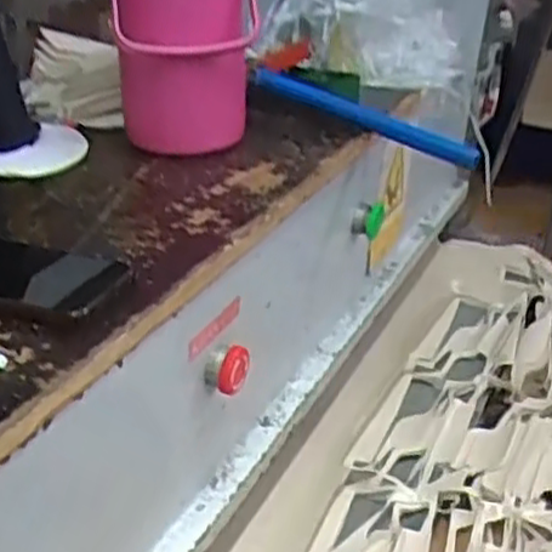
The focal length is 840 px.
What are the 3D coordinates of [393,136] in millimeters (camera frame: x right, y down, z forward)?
(123, -145, 897)

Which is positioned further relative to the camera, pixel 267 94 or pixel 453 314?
pixel 453 314

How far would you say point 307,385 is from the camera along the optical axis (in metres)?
0.863

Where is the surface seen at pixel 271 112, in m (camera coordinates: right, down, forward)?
(-0.006, -0.185, 0.968)

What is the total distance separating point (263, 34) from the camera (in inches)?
53.42

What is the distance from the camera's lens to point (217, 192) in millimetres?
749

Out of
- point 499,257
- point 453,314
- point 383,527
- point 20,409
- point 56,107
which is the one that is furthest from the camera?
point 499,257

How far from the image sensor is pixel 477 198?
4.705 ft

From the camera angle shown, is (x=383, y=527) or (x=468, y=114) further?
(x=468, y=114)

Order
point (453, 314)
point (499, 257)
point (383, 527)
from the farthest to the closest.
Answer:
point (499, 257) > point (453, 314) > point (383, 527)

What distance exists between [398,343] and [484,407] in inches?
5.21

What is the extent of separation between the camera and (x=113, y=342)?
0.508 meters

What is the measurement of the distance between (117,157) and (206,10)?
20.7cm

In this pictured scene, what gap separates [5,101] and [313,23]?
651 millimetres

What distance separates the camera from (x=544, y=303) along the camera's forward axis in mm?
1160

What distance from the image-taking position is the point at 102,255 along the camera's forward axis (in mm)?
615

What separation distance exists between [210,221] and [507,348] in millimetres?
531

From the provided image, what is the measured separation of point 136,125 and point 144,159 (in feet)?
0.210

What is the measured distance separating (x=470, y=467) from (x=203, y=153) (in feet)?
1.362

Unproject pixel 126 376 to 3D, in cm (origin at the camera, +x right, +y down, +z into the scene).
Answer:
(-12.4, 8.4, 69.0)

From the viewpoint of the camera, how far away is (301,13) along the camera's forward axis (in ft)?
4.386

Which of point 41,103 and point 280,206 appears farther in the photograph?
point 41,103

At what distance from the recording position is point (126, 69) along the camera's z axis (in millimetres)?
840
